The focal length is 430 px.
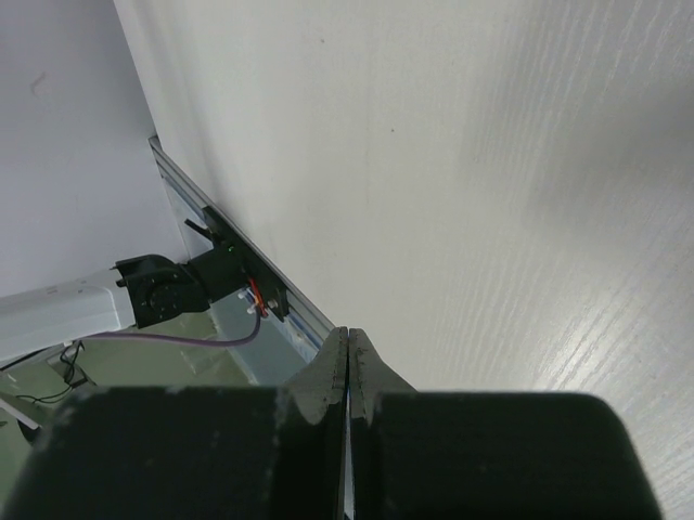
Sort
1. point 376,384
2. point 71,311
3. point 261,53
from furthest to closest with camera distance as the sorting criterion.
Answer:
point 71,311, point 261,53, point 376,384

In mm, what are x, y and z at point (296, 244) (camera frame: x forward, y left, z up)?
(412, 58, 21)

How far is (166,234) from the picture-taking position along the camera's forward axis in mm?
815

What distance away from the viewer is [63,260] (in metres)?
0.70

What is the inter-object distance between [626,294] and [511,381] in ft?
0.33

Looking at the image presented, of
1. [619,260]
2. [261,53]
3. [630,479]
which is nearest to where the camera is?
[630,479]

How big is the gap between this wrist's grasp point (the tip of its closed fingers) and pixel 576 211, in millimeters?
102

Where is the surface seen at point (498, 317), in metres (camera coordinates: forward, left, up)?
(0.234, -0.081, -0.029)

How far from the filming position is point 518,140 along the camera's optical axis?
17.4 cm

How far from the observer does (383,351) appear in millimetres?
364

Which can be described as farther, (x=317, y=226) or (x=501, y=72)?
(x=317, y=226)

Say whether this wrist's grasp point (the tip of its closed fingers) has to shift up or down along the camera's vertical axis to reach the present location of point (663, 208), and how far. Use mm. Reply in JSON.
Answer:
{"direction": "up", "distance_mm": 37}

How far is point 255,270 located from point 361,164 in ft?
0.94

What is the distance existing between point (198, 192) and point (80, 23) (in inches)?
10.27

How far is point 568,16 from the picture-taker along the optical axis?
0.461ft

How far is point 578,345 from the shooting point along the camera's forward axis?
0.20 m

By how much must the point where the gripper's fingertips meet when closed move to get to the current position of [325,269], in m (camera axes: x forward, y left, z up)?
(0.237, 0.026, 0.014)

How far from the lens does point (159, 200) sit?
76.4 cm

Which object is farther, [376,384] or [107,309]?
[107,309]

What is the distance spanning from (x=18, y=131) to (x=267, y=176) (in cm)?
42.4

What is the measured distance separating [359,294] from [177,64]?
33.1 centimetres

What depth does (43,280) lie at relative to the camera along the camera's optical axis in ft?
2.30

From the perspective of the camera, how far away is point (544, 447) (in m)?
0.03

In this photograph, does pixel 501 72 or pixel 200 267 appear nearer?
pixel 501 72

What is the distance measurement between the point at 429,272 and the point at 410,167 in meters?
0.07

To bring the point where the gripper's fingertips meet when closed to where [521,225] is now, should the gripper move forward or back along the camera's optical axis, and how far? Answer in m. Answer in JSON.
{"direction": "forward", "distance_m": 0.044}

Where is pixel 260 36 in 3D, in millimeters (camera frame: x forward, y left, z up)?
(296, 68, 167)
